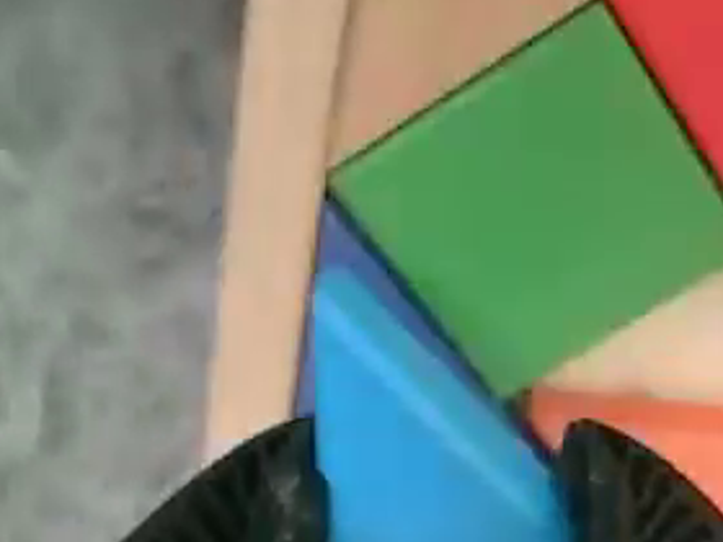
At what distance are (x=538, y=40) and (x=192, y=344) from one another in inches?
2.27

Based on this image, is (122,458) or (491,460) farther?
(122,458)

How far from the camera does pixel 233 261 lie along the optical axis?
0.135 m

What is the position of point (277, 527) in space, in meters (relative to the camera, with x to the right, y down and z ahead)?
(-0.008, 0.024, 0.113)

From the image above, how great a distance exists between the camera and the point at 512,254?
13.3cm

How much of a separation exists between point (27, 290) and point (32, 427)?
0.019 metres

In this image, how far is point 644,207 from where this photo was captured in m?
0.131

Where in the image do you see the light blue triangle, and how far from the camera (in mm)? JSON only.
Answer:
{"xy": [396, 419], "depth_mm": 118}

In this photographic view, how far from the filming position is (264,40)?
0.125m

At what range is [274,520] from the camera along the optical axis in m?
0.113

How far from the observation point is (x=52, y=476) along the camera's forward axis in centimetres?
15.6

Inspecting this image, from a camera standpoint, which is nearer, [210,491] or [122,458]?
[210,491]

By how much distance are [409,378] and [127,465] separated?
0.053 metres

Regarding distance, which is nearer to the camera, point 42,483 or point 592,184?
point 592,184

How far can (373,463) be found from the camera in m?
0.119

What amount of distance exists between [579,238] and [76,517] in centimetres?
7.7

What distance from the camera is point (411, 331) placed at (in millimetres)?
137

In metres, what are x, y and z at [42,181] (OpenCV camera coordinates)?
(-0.036, -0.010, 0.139)

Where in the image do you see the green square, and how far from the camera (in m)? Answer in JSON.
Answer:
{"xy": [533, 197], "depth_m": 0.130}
